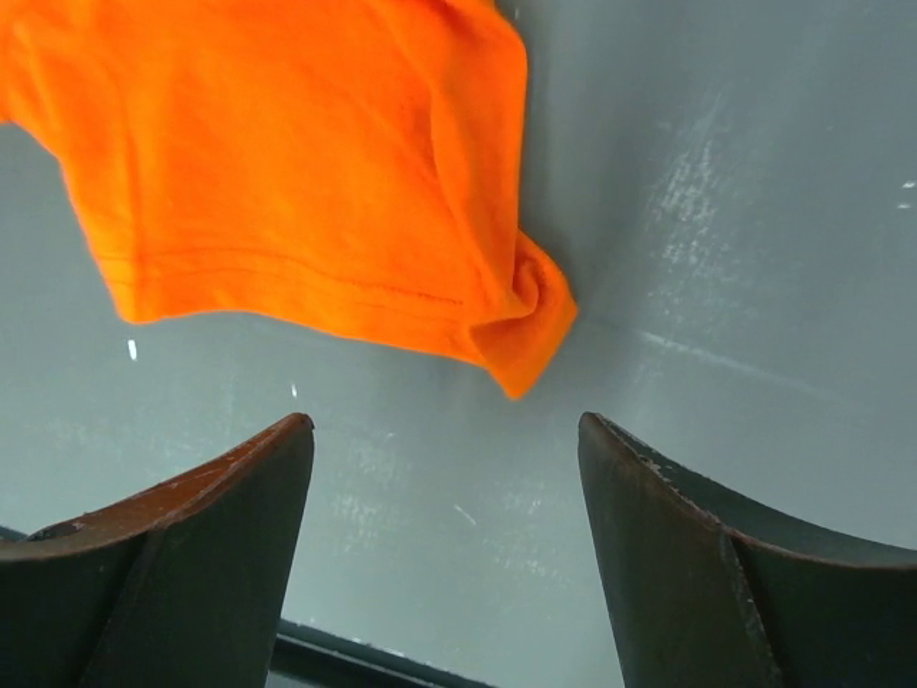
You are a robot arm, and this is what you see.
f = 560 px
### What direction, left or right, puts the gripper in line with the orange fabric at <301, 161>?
Left.

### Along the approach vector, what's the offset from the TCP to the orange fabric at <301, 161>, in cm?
Around 6.1 centimeters.

